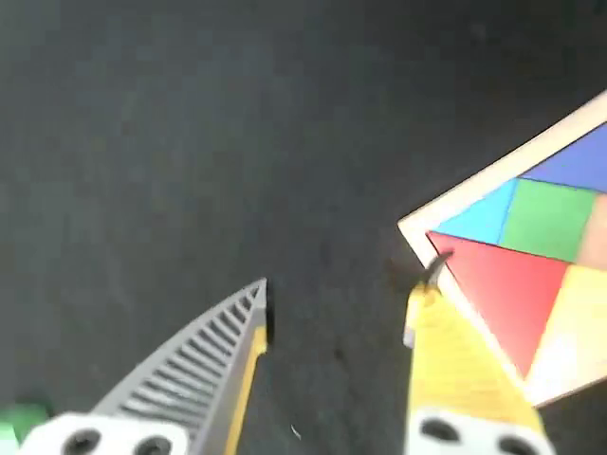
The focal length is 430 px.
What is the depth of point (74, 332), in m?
0.299
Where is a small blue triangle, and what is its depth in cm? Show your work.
Position in the image: (479, 223)
Opposite edges: (474, 204), (498, 242)
Span in the image = √((498 − 474)² + (242 − 204)²) = 45 px
True span ≈ 2.2 cm
Depth = focal length × true span ÷ span in the image = 430 × 2.2 ÷ 45 = 21.0 cm
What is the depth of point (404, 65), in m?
0.214
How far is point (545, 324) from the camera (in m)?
0.216
